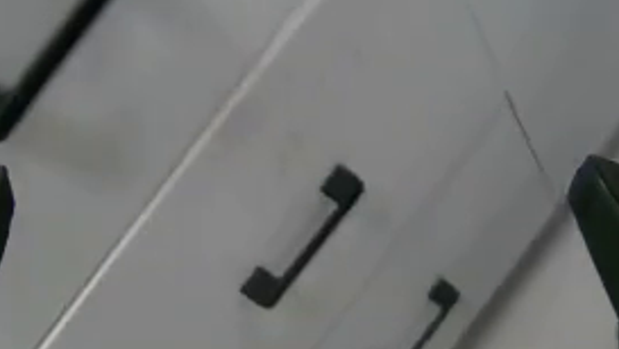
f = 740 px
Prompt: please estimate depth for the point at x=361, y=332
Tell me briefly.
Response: Somewhere near 53.4 cm.

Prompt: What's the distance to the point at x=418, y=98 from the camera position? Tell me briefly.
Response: Close to 47.0 cm.

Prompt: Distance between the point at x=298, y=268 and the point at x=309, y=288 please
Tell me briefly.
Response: About 2.9 cm apart.

